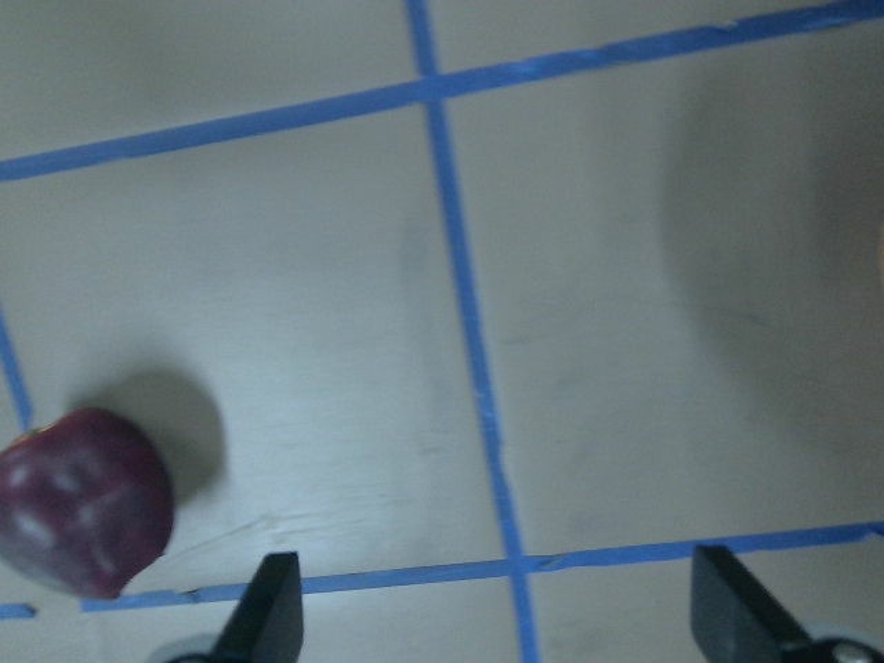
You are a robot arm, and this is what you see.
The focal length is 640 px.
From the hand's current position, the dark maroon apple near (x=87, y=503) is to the left.
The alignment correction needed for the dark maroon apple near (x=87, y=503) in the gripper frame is 18.1cm to the left and 3.9cm down.
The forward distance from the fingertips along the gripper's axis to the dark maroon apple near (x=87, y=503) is 13.9cm.
